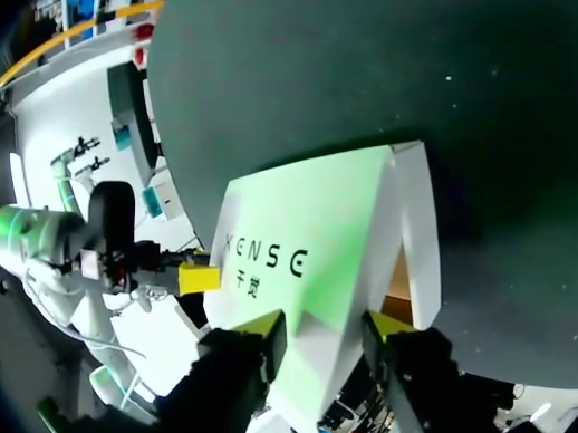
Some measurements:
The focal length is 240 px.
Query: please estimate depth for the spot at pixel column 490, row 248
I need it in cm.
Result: Close to 10.9 centimeters.
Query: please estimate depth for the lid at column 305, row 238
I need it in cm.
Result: Close to 14.5 centimeters.
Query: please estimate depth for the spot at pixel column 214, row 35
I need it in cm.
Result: Close to 22.3 centimeters.
